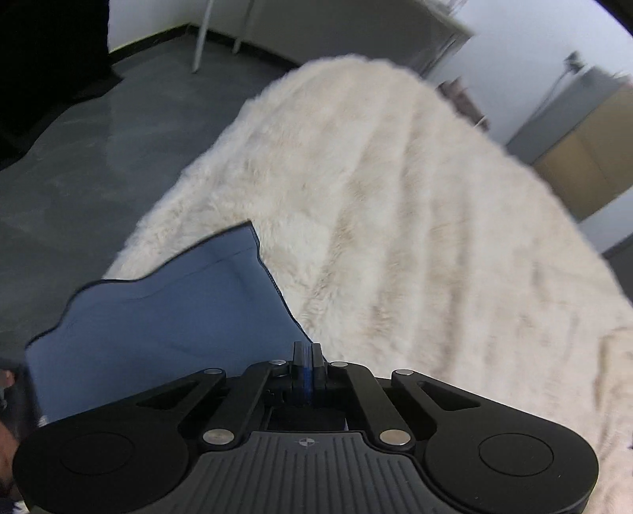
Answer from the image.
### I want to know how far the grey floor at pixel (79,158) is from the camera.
0.829 m

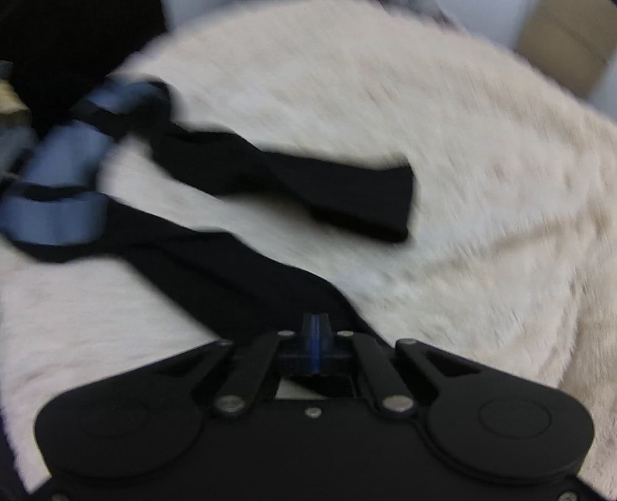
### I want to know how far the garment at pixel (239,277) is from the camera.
0.216 m

